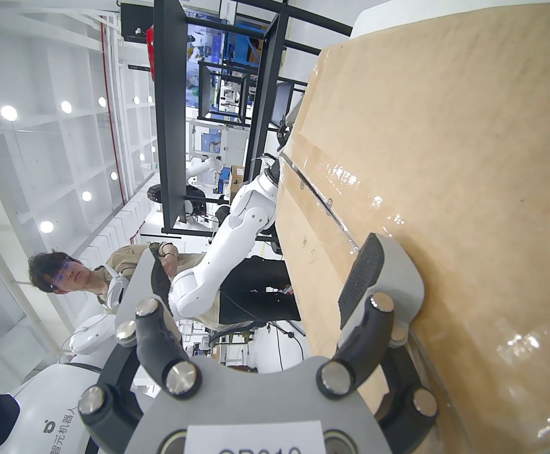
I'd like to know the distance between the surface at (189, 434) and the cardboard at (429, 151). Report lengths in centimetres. 14.0
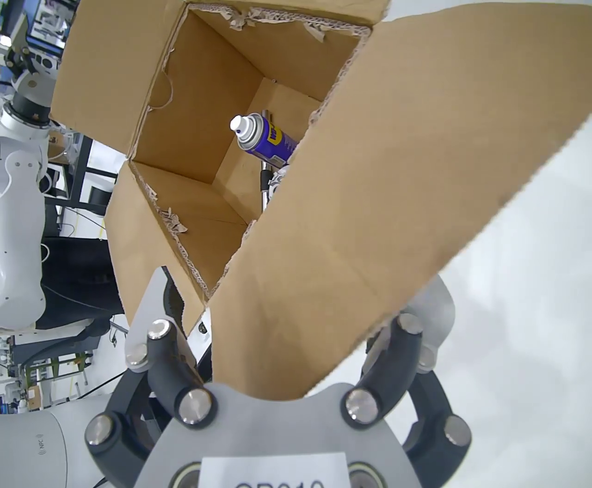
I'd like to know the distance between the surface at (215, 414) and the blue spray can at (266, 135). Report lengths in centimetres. 26.6
